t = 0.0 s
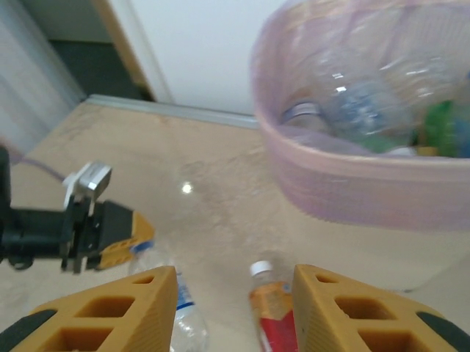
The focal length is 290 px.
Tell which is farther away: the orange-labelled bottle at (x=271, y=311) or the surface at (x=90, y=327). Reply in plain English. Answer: Between the orange-labelled bottle at (x=271, y=311) and the surface at (x=90, y=327), the one lying at greater depth is the orange-labelled bottle at (x=271, y=311).
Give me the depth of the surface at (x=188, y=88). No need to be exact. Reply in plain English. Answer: The distance between the camera and the surface at (x=188, y=88) comes out to 79cm.
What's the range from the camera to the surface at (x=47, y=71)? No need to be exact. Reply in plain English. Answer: The range from the camera to the surface at (x=47, y=71) is 81cm.
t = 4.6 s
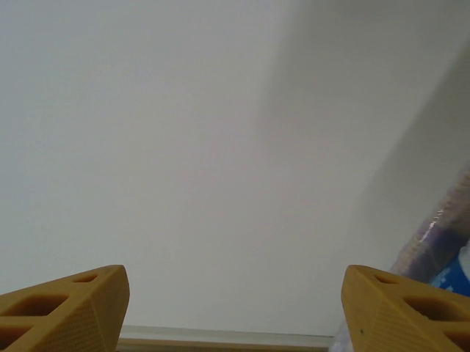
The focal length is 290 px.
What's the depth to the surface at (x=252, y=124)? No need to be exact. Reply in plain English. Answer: The surface at (x=252, y=124) appears at a camera distance of 26cm.
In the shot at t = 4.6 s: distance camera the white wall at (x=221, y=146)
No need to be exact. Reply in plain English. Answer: The estimated depth of the white wall at (x=221, y=146) from the camera is 27cm.
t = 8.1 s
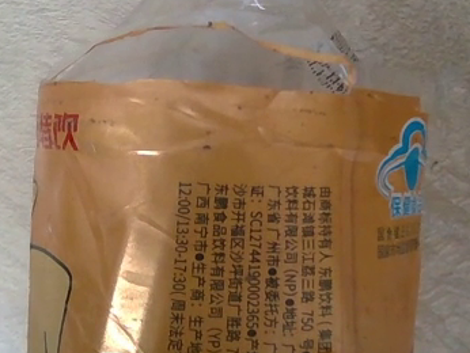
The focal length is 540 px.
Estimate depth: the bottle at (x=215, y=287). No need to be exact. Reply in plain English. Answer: In camera coordinates, the bottle at (x=215, y=287) has a depth of 6cm.
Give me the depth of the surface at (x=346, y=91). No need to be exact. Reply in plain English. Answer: From the viewpoint of this photo, the surface at (x=346, y=91) is 6cm away.
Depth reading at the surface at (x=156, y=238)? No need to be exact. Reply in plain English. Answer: The surface at (x=156, y=238) appears at a camera distance of 6cm.
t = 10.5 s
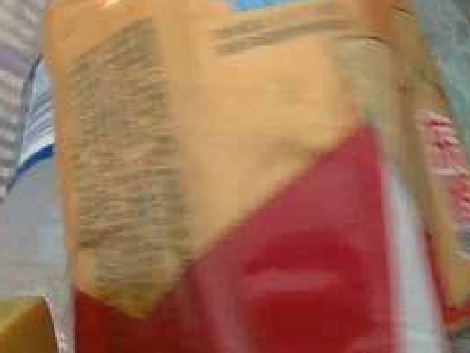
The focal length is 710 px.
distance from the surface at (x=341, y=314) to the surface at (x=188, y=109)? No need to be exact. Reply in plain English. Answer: The distance from the surface at (x=341, y=314) to the surface at (x=188, y=109) is 3cm.
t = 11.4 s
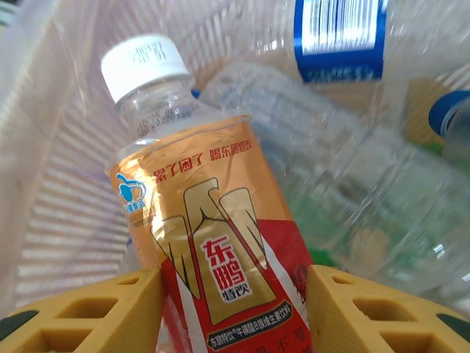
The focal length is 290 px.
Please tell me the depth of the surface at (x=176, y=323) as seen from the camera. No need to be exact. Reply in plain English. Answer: Looking through the camera, the surface at (x=176, y=323) is about 9cm away.
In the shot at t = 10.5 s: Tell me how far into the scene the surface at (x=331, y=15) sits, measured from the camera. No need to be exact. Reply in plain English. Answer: The depth of the surface at (x=331, y=15) is 9cm.
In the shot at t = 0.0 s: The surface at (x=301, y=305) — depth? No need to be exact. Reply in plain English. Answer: Measured from the camera, the surface at (x=301, y=305) is 8cm away.
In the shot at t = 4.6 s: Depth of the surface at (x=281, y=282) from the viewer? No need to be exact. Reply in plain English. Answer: Looking through the camera, the surface at (x=281, y=282) is about 46cm away.
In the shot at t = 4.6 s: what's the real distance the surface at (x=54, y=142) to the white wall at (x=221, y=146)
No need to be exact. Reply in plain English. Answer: Taking depth into account, the surface at (x=54, y=142) and the white wall at (x=221, y=146) are 15cm apart.
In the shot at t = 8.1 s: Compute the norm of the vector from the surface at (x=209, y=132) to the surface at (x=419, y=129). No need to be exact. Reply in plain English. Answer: From the surface at (x=209, y=132) to the surface at (x=419, y=129) it is 3cm.
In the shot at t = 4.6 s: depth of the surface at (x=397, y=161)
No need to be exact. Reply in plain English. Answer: The depth of the surface at (x=397, y=161) is 29cm.
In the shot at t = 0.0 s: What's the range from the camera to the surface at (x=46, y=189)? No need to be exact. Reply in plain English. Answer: Looking through the camera, the surface at (x=46, y=189) is about 66cm away.
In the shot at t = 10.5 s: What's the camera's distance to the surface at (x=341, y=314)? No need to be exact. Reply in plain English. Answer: The distance between the lens and the surface at (x=341, y=314) is 8cm.
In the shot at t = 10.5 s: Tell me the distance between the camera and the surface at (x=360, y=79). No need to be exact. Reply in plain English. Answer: The distance between the lens and the surface at (x=360, y=79) is 9cm.
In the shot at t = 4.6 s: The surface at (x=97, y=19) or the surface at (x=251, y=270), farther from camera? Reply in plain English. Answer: Comparing how far the surface at (x=97, y=19) and the surface at (x=251, y=270) are from the camera, the farther is the surface at (x=251, y=270).
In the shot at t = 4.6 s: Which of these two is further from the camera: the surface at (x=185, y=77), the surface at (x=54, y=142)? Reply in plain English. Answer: Out of the surface at (x=185, y=77) and the surface at (x=54, y=142), the one further from the camera is the surface at (x=54, y=142).
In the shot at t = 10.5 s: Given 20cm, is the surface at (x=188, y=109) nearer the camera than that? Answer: Yes
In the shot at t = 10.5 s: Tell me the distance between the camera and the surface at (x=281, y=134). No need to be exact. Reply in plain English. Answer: The distance between the camera and the surface at (x=281, y=134) comes out to 9cm.
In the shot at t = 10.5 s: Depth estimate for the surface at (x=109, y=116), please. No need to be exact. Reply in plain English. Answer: The surface at (x=109, y=116) is at a depth of 10cm.
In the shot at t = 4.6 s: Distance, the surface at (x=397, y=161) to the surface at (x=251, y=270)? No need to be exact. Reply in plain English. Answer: The distance of the surface at (x=397, y=161) from the surface at (x=251, y=270) is about 25cm.
